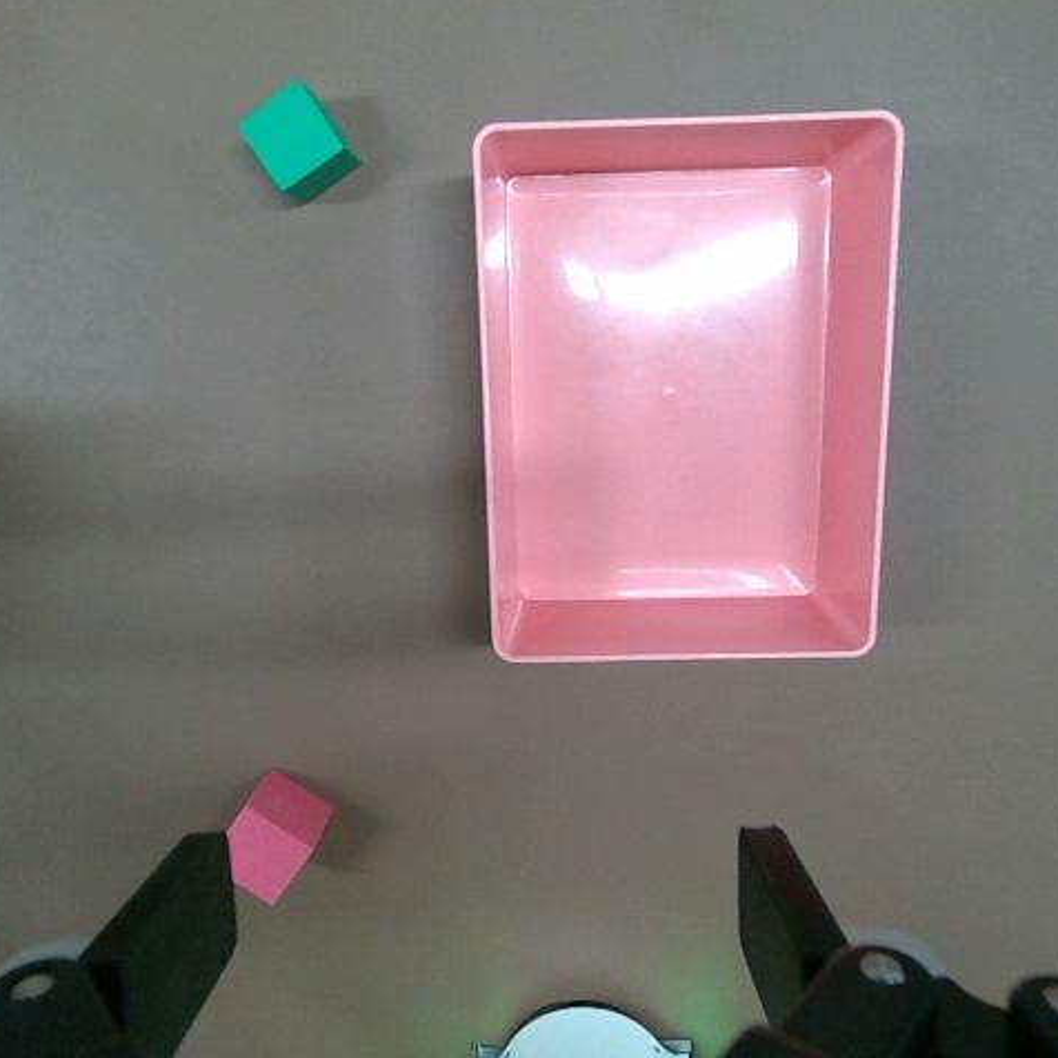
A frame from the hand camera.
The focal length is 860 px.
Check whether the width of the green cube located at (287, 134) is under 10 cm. yep
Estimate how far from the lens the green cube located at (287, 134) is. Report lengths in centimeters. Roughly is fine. about 53 cm
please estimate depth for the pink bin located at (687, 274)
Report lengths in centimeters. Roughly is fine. about 59 cm
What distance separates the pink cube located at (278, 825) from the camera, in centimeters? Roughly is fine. about 63 cm
